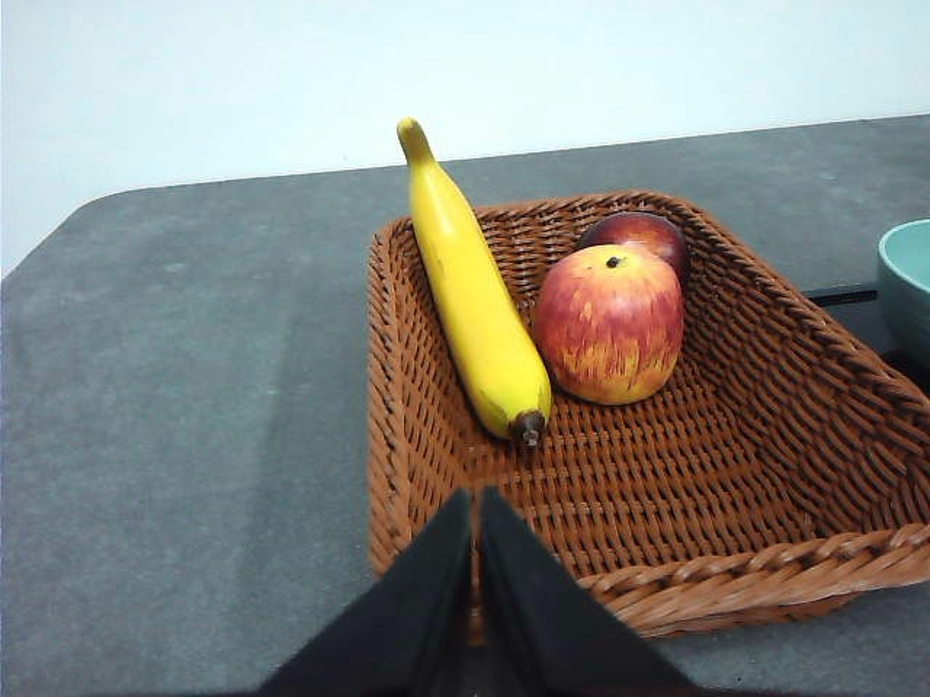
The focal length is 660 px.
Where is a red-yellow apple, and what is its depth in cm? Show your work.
Pixel: (608, 323)
Edge pixels: (608, 244), (608, 404)
Apparent size = 404 − 244 = 160 px
Real size ≈ 7.6 cm
Distance from the camera = focal length × real size ÷ apparent size = 660 × 7.6 ÷ 160 = 31.4 cm
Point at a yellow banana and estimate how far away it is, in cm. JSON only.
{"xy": [502, 371], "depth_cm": 28.1}
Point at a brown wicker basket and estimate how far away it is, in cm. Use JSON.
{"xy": [757, 492], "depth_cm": 27.1}
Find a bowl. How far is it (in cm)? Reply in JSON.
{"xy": [906, 243], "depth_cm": 36.1}
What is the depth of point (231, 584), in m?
0.256
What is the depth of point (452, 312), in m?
0.326
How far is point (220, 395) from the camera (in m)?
0.361
